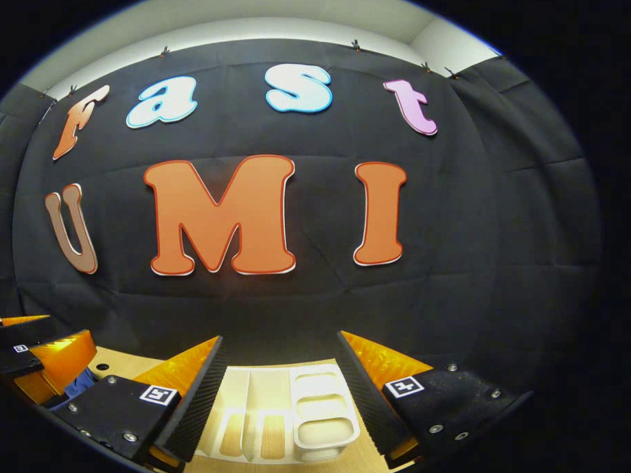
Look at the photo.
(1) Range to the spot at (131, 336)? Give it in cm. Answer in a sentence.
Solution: From the lens, the spot at (131, 336) is about 43.4 cm away.
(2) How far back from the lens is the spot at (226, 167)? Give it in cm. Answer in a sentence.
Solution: In camera coordinates, the spot at (226, 167) has a depth of 44.9 cm.
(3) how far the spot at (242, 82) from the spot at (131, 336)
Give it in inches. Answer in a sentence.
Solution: Between the spot at (242, 82) and the spot at (131, 336), the distance is 37.3 in.
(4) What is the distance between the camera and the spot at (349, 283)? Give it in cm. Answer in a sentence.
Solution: The depth of the spot at (349, 283) is 56.0 cm.
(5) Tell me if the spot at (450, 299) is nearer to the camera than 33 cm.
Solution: no
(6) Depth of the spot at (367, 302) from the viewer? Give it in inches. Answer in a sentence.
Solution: The spot at (367, 302) appears at a camera distance of 23.0 in.
